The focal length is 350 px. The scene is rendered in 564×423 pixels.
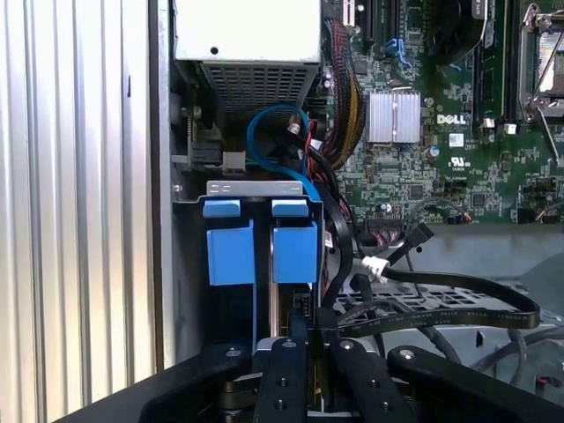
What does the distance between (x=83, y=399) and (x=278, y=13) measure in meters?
0.353

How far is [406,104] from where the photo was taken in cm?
29.0

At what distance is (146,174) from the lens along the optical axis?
30.8 centimetres

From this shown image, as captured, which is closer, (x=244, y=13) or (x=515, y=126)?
(x=244, y=13)

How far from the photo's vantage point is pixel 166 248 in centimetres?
14.7

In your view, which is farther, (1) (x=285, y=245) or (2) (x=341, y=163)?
(2) (x=341, y=163)

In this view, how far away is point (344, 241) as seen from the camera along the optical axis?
0.196 m

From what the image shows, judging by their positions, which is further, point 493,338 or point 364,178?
point 364,178

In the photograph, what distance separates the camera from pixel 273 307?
17.0 cm

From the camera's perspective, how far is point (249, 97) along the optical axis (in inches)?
7.81

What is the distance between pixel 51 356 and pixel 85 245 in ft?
0.347

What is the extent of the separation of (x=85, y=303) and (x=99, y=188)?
10.4 cm

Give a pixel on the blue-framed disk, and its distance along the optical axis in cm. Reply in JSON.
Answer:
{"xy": [295, 253], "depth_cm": 16.2}

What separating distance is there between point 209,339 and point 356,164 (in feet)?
0.603

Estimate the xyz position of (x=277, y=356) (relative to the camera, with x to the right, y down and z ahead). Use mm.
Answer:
(-2, 43, 106)

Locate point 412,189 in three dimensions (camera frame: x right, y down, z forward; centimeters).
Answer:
(11.4, -2.2, 30.3)

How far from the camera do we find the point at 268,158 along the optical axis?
23.6 centimetres

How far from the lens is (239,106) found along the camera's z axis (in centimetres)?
21.4
